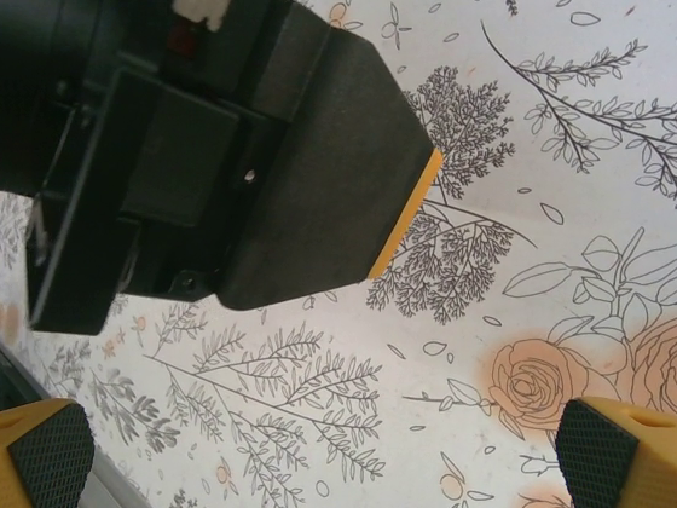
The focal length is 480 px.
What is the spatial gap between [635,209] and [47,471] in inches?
5.83

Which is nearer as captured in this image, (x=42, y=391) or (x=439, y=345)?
(x=439, y=345)

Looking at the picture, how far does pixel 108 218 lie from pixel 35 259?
2.2cm

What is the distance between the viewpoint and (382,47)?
0.625ft

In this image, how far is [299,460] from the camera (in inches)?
7.67

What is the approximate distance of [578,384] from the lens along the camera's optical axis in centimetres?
13.5

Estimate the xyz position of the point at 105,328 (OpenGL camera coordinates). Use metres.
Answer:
(-0.154, -0.049, -0.310)

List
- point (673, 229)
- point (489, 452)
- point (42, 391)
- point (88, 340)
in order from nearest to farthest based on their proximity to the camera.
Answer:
point (673, 229), point (489, 452), point (88, 340), point (42, 391)

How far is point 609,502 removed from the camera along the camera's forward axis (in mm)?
81

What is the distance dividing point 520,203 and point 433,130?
43 mm

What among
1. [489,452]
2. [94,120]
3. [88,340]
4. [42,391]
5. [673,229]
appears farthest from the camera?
[42,391]

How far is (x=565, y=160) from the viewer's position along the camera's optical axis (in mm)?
143

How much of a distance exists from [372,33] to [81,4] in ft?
0.471

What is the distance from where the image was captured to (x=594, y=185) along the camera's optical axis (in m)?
0.137

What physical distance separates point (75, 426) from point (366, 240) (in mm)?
71

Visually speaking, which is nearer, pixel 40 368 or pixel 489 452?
pixel 489 452

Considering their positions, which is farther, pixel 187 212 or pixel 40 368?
pixel 40 368

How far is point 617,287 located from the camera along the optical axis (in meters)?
0.131

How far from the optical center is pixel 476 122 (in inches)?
6.37

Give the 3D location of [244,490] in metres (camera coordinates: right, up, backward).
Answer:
(-0.042, -0.106, -0.213)

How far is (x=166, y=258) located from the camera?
0.091 m

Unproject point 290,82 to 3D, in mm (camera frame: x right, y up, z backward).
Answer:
(-8, 30, -82)

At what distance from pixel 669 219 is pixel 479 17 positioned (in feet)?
0.299
